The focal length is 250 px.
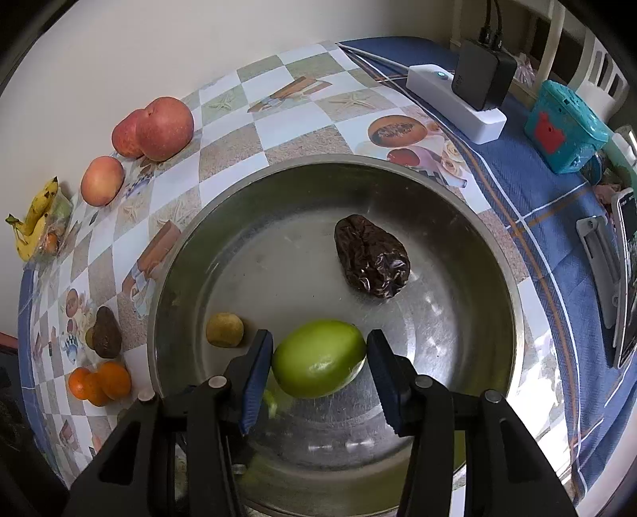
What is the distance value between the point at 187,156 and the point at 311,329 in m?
0.236

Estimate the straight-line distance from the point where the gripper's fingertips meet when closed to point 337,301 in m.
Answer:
0.033

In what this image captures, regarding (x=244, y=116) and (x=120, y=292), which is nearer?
(x=120, y=292)

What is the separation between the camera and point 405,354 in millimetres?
137

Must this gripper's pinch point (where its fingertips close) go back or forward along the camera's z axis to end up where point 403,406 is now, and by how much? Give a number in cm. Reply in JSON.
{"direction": "back", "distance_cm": 6.5}

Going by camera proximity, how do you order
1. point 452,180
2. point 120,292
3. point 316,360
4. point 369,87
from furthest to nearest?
point 369,87, point 120,292, point 452,180, point 316,360

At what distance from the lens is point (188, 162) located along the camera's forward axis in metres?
0.213

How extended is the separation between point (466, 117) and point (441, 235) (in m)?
0.137

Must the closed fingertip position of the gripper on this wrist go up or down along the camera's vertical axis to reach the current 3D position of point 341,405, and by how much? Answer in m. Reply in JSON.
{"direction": "down", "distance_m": 0.044}

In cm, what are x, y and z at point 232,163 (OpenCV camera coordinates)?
(-7.5, -9.7, 19.2)

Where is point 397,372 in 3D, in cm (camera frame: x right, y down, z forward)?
(2.8, 3.5, 7.8)

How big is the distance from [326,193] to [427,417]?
143 mm

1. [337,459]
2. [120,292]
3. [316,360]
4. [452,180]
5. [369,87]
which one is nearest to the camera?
[316,360]

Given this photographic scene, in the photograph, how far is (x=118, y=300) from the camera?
18.6cm

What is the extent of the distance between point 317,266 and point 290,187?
0.056 meters

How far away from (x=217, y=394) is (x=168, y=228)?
0.180m

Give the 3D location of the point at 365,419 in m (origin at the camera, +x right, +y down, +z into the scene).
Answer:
(0.030, 0.090, 0.129)

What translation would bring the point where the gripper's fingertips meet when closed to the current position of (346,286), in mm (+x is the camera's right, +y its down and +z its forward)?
(17, -29, 25)

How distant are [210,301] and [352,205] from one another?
0.121m

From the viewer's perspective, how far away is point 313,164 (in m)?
0.147

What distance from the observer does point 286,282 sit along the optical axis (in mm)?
161

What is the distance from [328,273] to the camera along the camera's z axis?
15.9cm

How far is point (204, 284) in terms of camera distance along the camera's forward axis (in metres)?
0.163

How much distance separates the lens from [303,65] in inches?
9.42

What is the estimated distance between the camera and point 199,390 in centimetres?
6.5

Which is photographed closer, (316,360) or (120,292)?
(316,360)
